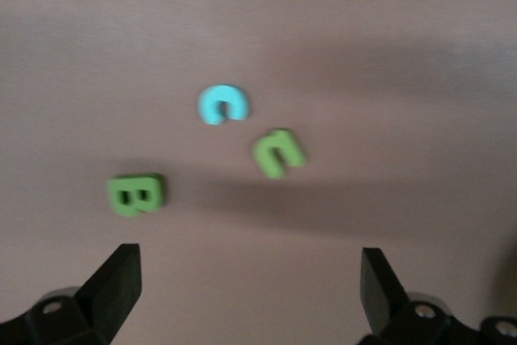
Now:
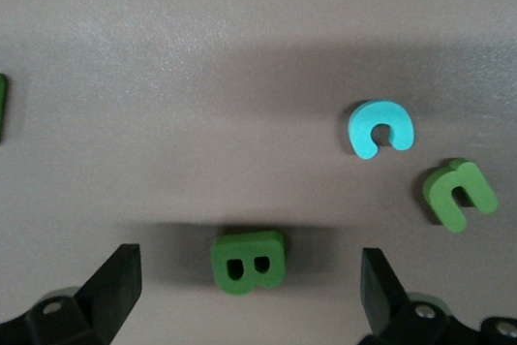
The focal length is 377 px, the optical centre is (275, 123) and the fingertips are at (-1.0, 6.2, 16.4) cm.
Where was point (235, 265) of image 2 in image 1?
[123, 194]
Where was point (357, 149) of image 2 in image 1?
[207, 118]
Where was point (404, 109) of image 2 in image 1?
[235, 91]
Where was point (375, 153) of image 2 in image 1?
[219, 121]
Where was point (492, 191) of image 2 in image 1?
[298, 151]
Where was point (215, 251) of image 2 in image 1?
[109, 184]
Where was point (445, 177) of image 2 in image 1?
[267, 141]
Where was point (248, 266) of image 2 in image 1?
[133, 195]
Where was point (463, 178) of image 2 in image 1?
[279, 142]
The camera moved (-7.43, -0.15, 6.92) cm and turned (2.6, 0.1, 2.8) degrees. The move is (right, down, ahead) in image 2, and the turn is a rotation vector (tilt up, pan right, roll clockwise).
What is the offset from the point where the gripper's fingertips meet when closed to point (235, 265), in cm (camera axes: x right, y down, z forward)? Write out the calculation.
Same point in image 1: (123, 194)
Lens distortion: small
Without the rotation = (123, 194) rotated by (-2.6, -0.1, -2.8) degrees = (125, 219)
Disparity in x = 125 − 235 = -110 px
Pixels from centre = 125 − 275 = -150 px
Depth = (focal length × move right − pixels from centre × move ahead) / disparity = (377 × (-7.43) − (-150) × 6.92) / (-110) = (-2801.11 − (-1038)) / (-110) = -1763.11 / (-110) = 16.0 cm
Right of the camera = (x − centre x) × depth / focal length = (235 − 275) × 16.0 / 377 = -1.7 cm
Down from the camera = (y − centre y) × depth / focal length = (265 − 123) × 16.0 / 377 = 6.0 cm
Offset = (right, down, depth) − fingertips = (-1.7, 6.0, 16.0) − (-1.0, 6.2, 16.4) = (-0.7, -0.2, -0.4) cm
Between the fingers? yes
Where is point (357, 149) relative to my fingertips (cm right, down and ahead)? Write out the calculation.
Same point in image 1: (207, 118)
Lens distortion: small
Without the rotation = (207, 118) rotated by (-2.6, -0.1, -2.8) degrees = (207, 138)
Disparity in x = 207 − 357 = -150 px
Pixels from centre = 207 − 275 = -68 px
Depth = (focal length × move right − pixels from centre × move ahead) / disparity = (377 × (-7.43) − (-68) × 6.92) / (-150) = (-2801.11 − (-470.56)) / (-150) = -2330.55 / (-150) = 15.5 cm
Right of the camera = (x − centre x) × depth / focal length = (357 − 275) × 15.5 / 377 = 3.4 cm
Down from the camera = (y − centre y) × depth / focal length = (149 − 123) × 15.5 / 377 = 1.1 cm
Offset = (right, down, depth) − fingertips = (3.4, 1.1, 15.5) − (-1.0, 6.2, 16.4) = (4.4, -5.1, -0.9) cm
Between the fingers? no
